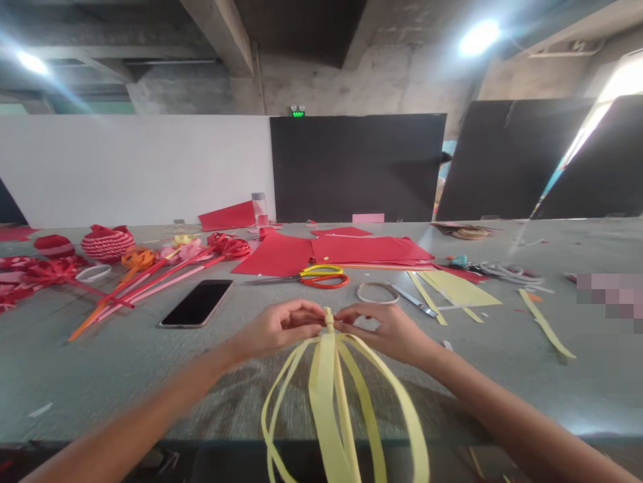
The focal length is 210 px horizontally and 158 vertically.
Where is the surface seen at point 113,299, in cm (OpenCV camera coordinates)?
(-41.6, 15.3, 40.3)

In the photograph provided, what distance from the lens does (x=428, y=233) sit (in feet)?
2.900

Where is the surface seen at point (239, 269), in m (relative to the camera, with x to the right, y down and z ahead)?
(-0.216, 0.097, 0.551)

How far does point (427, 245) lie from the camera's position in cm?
74.2

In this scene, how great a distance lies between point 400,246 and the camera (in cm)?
69.2

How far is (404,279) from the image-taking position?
508 millimetres

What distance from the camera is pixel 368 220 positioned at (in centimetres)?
104.7

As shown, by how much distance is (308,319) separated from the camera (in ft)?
0.905

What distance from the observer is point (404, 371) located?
0.277 meters

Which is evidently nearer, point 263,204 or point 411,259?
point 411,259

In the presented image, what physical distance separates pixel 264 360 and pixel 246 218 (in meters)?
0.810

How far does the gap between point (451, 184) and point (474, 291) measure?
0.719 meters

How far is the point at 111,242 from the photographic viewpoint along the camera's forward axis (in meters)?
0.570

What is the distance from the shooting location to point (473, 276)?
1.744 ft

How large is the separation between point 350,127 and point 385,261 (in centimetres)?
84.2

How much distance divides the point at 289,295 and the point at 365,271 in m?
0.210

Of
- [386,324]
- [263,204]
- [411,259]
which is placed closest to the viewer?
[386,324]

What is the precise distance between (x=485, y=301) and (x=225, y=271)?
579mm

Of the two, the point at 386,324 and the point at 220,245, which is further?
the point at 220,245

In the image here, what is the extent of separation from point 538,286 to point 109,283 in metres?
0.988

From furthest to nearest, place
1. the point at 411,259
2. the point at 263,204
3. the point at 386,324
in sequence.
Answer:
the point at 263,204, the point at 411,259, the point at 386,324

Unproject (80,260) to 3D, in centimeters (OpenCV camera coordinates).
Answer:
(-71.1, 7.3, 59.0)
